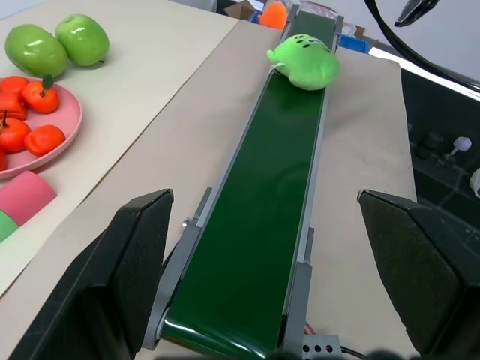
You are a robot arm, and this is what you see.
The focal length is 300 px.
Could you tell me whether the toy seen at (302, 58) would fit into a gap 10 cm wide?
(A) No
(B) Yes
B
